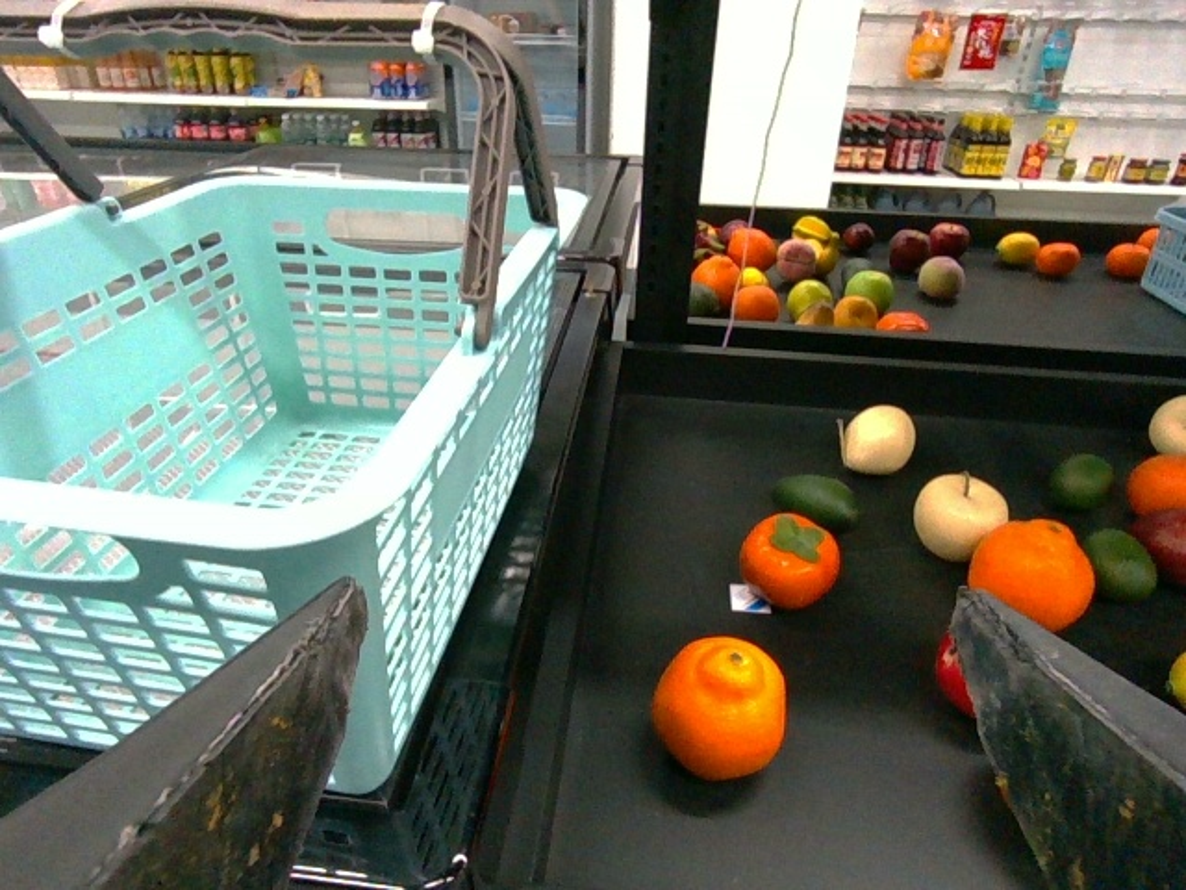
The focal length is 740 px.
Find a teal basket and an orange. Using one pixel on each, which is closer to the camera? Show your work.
Teal basket: at (280, 427), depth: about 56.3 cm
Orange: at (721, 705), depth: about 48.6 cm
Compare the depths: 48.6 < 56.3
Answer: orange
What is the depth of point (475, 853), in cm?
32.7
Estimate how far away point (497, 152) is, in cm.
28.1
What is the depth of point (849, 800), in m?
0.503
